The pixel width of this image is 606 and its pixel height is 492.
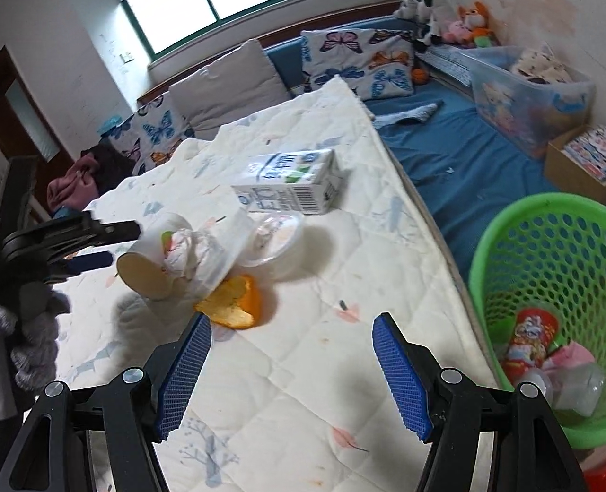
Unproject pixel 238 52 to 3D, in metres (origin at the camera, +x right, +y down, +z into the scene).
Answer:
(-0.336, -1.041, 1.287)

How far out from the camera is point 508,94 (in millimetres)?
613

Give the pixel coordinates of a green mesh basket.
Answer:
[573,239]

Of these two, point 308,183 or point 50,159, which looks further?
point 50,159

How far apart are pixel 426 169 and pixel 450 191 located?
0.118m

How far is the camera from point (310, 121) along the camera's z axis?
1.517 ft

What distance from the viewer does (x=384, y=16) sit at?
1.293 m

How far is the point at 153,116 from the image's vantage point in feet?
4.795

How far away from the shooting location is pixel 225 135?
0.549 metres

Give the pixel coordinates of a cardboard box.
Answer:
(592, 164)

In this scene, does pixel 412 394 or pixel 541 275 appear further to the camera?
pixel 541 275

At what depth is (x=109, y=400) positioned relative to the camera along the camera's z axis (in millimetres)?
59

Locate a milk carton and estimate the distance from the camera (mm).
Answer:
(289, 183), 281 mm

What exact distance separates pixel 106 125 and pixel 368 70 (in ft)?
5.791

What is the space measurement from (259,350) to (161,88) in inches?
86.50

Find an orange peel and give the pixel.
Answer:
(234,303)

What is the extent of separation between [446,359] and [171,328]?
244 millimetres

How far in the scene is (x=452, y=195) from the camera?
673 millimetres

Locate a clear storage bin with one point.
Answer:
(525, 93)

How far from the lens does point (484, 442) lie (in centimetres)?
11.8

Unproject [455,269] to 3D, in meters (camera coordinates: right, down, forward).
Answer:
(0.126, 0.019, 0.217)

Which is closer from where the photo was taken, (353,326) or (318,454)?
(318,454)
